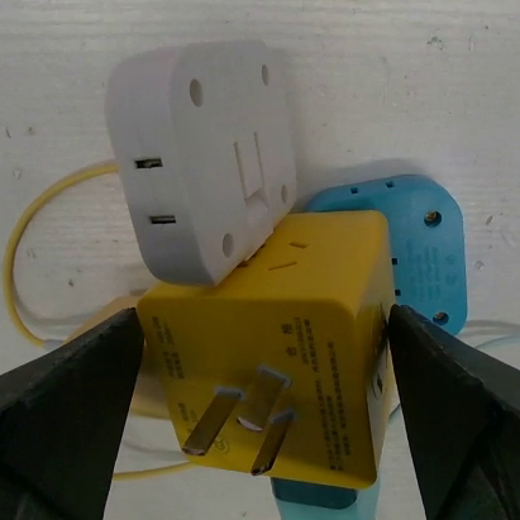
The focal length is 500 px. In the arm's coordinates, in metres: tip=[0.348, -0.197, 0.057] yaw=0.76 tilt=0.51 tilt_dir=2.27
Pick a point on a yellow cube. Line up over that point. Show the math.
Yellow cube: at (286, 328)
Where the gripper would land: (266, 313)
Offset right in the image ≈ 0.005 m
Offset up in the image ≈ 0.012 m, after correcting for the viewing angle (in raw pixels, the point is below the landing spot)
Image right, in the arm's axes = (cos(yaw), sin(yaw)) = (cos(0.76), sin(0.76)) = (0.725, 0.689)
Image up, in the arm's axes = (-sin(yaw), cos(yaw)) = (-0.689, 0.725)
Move = offset right × image right + offset up × image up = 0.005 × (0.725, 0.689) + 0.012 × (-0.689, 0.725) = (-0.005, 0.012) m
Target = tip + move = (0.348, -0.197) + (-0.005, 0.012) = (0.343, -0.185) m
Distance to move = √((-0.005)² + 0.012²) = 0.013 m
Lined up before the move (within 0.02 m)? 0.013 < 0.02, so yes
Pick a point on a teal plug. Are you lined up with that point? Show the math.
Teal plug: at (325, 507)
Where the gripper would land: (266, 313)
Offset right in the image ≈ 0.016 m
Offset up in the image ≈ -0.048 m
Image right, in the arm's axes = (cos(yaw), sin(yaw)) = (cos(0.76), sin(0.76)) = (0.725, 0.689)
Image up, in the arm's axes = (-sin(yaw), cos(yaw)) = (-0.689, 0.725)
Move = offset right × image right + offset up × image up = 0.016 × (0.725, 0.689) + (-0.048) × (-0.689, 0.725) = (0.045, -0.024) m
Target = tip + move = (0.348, -0.197) + (0.045, -0.024) = (0.393, -0.221) m
Distance to move = √(0.045² + (-0.024)²) = 0.051 m
Lined up (within 0.02 m)? 0.051 ≥ 0.02, so no
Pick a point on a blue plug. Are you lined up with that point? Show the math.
Blue plug: at (419, 241)
Where the gripper would land: (266, 313)
Offset right in the image ≈ 0.053 m
Offset up in the image ≈ 0.013 m
Image right, in the arm's axes = (cos(yaw), sin(yaw)) = (cos(0.76), sin(0.76)) = (0.725, 0.689)
Image up, in the arm's axes = (-sin(yaw), cos(yaw)) = (-0.689, 0.725)
Move = offset right × image right + offset up × image up = 0.053 × (0.725, 0.689) + 0.013 × (-0.689, 0.725) = (0.029, 0.046) m
Target = tip + move = (0.348, -0.197) + (0.029, 0.046) = (0.377, -0.151) m
Distance to move = √(0.029² + 0.046²) = 0.054 m
Lined up (within 0.02 m)? 0.054 ≥ 0.02, so no
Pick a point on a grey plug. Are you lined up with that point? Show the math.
Grey plug: at (204, 160)
Where the gripper would land: (266, 313)
Offset right in the image ≈ -0.014 m
Offset up in the image ≈ 0.051 m
Image right, in the arm's axes = (cos(yaw), sin(yaw)) = (cos(0.76), sin(0.76)) = (0.725, 0.689)
Image up, in the arm's axes = (-sin(yaw), cos(yaw)) = (-0.689, 0.725)
Move = offset right × image right + offset up × image up = -0.014 × (0.725, 0.689) + 0.051 × (-0.689, 0.725) = (-0.045, 0.027) m
Target = tip + move = (0.348, -0.197) + (-0.045, 0.027) = (0.303, -0.170) m
Distance to move = √((-0.045)² + 0.027²) = 0.052 m
Lined up (within 0.02 m)? 0.052 ≥ 0.02, so no
